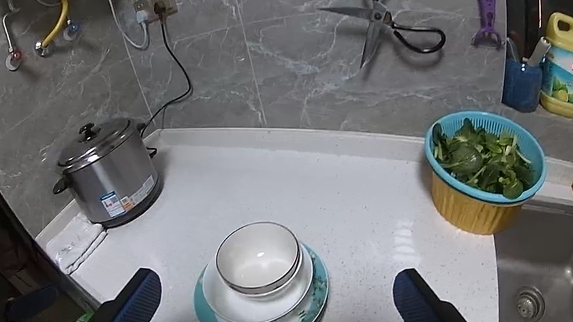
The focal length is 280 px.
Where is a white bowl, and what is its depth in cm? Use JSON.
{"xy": [258, 258], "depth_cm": 46.2}
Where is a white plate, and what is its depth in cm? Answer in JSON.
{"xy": [233, 306], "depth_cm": 43.6}
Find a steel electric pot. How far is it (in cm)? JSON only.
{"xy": [107, 168], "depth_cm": 62.1}
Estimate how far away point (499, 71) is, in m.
0.454
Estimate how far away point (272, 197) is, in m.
0.692
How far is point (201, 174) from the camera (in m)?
0.844
